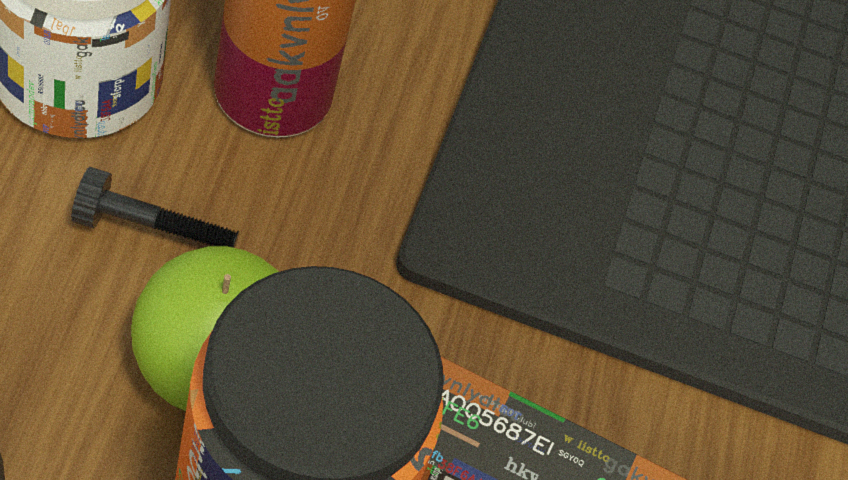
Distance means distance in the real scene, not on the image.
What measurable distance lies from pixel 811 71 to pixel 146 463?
14.52 inches

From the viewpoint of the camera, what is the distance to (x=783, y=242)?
0.786 metres

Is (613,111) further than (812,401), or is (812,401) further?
(613,111)

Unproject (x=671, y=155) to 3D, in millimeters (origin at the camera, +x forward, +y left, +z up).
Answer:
(800, -111, 38)

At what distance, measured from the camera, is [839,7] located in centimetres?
86.9

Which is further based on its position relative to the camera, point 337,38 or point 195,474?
point 337,38

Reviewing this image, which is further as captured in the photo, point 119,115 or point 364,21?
point 364,21

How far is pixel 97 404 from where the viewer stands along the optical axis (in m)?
0.697

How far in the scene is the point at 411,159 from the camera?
2.586ft

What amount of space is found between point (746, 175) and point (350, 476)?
329 millimetres

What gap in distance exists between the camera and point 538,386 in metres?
0.738

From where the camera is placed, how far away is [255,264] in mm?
678

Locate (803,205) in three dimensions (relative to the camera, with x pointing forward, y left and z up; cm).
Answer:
(79.9, -17.0, 1.5)

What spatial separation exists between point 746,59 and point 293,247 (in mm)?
242

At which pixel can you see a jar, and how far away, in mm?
[314,384], 549 mm

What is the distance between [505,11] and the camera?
829mm

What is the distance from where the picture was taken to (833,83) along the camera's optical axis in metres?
0.842

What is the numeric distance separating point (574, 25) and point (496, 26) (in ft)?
0.125
